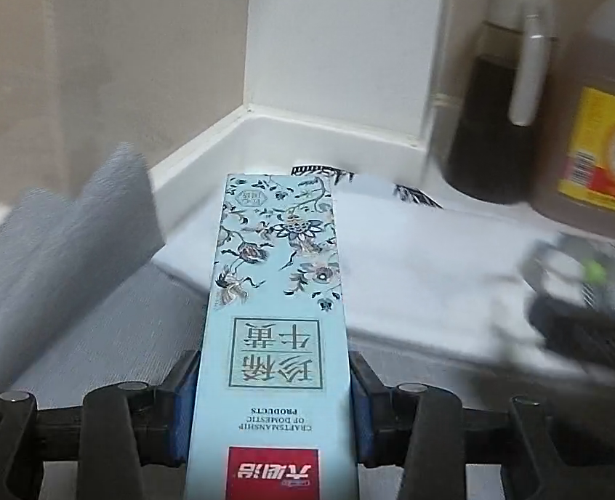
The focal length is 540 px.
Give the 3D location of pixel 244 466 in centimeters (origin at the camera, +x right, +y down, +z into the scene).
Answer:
(-1.2, 4.4, 10.3)

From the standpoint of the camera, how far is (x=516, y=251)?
36.3cm

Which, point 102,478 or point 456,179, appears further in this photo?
point 456,179

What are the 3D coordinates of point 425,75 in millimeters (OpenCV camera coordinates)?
(91, -131, 391)

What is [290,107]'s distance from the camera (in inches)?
17.18

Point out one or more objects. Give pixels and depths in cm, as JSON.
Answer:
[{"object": "grey cloth", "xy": [36, 292], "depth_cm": 22.2}, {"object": "red label", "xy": [274, 478], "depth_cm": 10.2}]

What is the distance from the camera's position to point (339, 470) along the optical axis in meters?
0.10

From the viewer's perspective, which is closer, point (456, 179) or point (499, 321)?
point (499, 321)

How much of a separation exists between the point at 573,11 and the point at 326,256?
447 mm

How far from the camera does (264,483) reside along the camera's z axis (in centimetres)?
10.1

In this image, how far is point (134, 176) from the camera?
0.27 metres

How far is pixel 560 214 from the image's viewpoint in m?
0.45

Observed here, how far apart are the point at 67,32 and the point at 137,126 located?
0.09 meters

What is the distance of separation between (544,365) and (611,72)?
251 millimetres

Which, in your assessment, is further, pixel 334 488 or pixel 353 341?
pixel 353 341

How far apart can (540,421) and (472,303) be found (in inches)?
9.72

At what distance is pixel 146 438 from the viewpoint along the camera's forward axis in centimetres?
9.5

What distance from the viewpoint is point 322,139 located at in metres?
0.43
